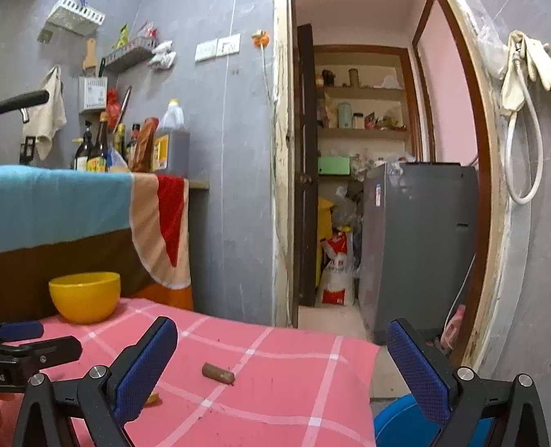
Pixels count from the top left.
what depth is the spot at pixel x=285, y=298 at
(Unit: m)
0.754 m.

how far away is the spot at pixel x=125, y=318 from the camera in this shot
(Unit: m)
0.330 m.

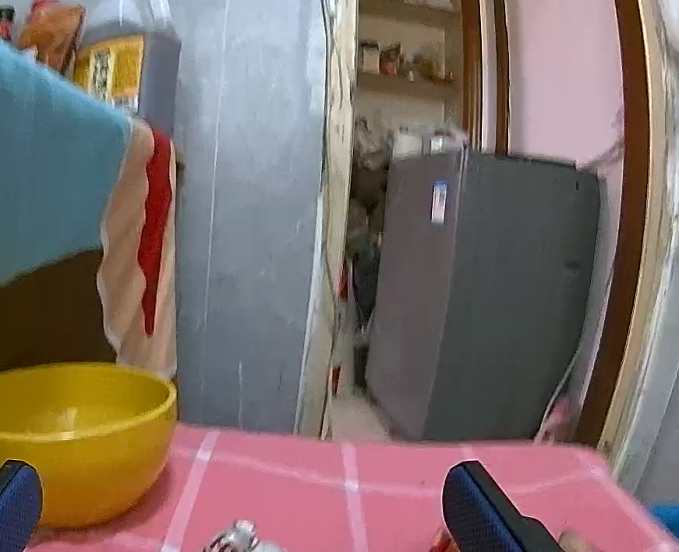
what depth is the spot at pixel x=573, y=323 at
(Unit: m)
1.267 m.

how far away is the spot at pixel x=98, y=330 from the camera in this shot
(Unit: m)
0.385 m.

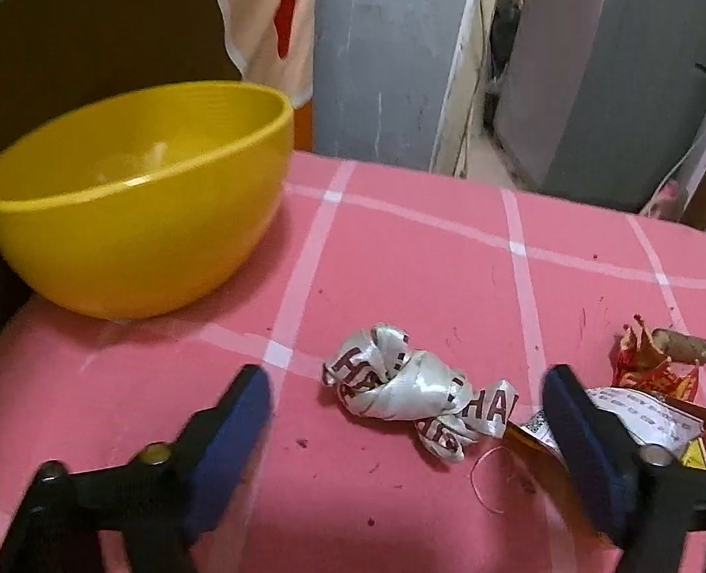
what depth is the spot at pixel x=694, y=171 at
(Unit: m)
0.829 m.

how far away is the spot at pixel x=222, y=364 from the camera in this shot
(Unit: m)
0.140 m.

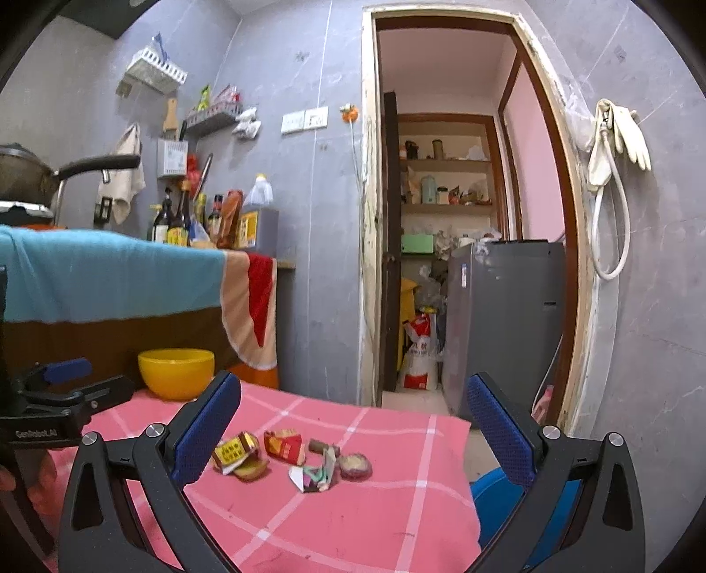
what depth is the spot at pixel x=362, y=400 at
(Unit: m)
0.798 m.

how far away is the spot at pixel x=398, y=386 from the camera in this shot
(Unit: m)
1.651 m.

